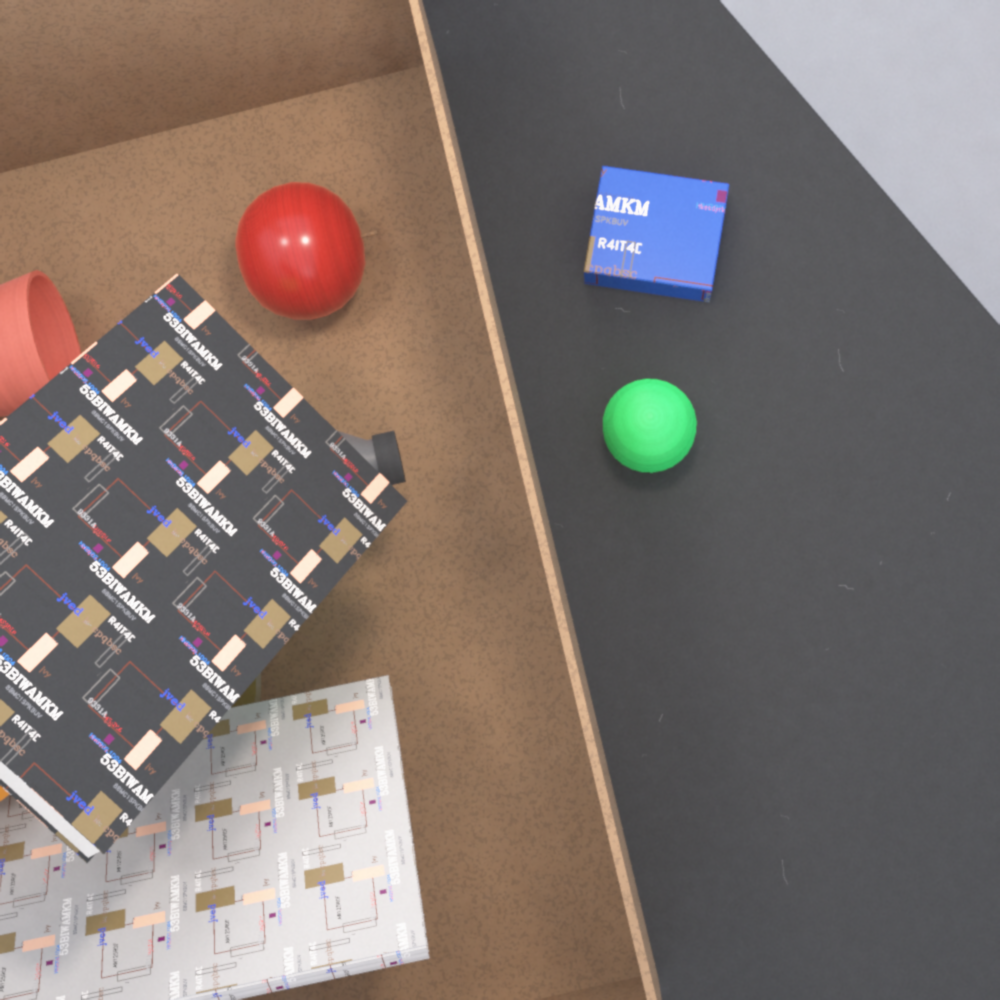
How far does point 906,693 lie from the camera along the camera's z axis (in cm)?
89.5

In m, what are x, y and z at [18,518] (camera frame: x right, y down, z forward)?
(-0.221, 0.008, 0.681)

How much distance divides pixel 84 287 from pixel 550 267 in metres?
0.305

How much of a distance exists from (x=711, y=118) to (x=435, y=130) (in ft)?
0.588

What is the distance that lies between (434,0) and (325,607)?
40.9cm

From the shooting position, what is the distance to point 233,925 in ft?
2.317

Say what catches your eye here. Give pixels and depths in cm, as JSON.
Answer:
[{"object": "box", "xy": [655, 233], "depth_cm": 92.3}, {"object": "ball", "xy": [649, 425], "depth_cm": 87.5}]

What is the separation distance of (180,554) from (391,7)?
0.379 m

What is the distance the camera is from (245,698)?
87.4cm

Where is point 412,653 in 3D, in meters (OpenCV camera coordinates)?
(-0.054, 0.095, 0.920)

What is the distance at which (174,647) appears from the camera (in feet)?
2.291

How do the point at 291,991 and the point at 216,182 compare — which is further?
the point at 216,182

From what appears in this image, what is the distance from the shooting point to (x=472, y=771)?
0.906 metres

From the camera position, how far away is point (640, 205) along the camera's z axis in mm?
927

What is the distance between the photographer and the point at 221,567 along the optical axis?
726mm

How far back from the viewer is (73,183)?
98.4 cm

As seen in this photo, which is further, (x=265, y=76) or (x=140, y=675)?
(x=265, y=76)

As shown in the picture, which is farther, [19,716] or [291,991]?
[291,991]
